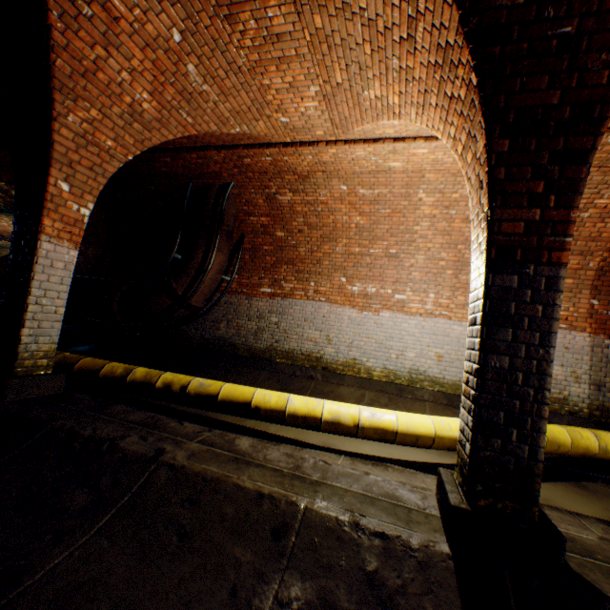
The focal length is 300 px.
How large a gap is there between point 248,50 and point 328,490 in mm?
4706

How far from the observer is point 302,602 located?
65.4 inches

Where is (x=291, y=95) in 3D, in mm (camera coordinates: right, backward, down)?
(-192, -4230, -2902)

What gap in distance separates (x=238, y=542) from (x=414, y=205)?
20.4 ft

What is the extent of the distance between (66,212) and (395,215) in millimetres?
5668

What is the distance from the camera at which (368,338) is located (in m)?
7.23

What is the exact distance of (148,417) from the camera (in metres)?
3.38

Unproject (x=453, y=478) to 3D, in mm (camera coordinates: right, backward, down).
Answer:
(1154, -2375, 1354)

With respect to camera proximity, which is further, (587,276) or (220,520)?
(587,276)

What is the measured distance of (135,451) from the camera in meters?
2.60

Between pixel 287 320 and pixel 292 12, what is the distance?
5837mm

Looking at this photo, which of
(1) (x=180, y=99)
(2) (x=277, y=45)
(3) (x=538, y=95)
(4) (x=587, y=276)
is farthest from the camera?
(4) (x=587, y=276)

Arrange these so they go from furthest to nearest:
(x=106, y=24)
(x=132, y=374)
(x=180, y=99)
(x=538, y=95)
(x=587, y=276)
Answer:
1. (x=587, y=276)
2. (x=132, y=374)
3. (x=180, y=99)
4. (x=106, y=24)
5. (x=538, y=95)

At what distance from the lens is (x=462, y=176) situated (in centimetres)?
551

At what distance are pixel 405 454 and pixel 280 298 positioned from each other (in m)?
4.63

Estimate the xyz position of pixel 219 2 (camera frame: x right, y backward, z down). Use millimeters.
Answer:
(-866, -3096, -3072)

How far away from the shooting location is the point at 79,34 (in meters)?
3.01

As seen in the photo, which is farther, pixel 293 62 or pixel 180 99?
pixel 180 99

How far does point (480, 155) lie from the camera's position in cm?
228

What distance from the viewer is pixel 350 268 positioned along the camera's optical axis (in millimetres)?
7395

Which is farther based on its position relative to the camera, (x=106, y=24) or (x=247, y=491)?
(x=106, y=24)

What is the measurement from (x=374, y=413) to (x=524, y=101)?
3.51m

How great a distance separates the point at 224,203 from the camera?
23.0ft
